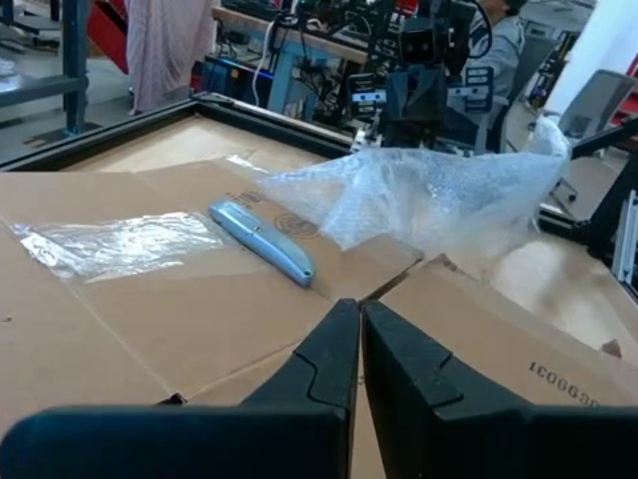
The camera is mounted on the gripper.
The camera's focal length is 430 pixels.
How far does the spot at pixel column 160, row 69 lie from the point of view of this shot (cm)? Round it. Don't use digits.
two hundred ninety-eight centimetres

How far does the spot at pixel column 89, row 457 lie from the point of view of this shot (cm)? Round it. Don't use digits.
three centimetres

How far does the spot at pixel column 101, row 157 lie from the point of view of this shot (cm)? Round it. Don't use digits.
fifty-two centimetres

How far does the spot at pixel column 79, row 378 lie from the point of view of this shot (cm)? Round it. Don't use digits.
twenty-four centimetres

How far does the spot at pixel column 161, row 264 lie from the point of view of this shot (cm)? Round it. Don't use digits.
thirty-five centimetres

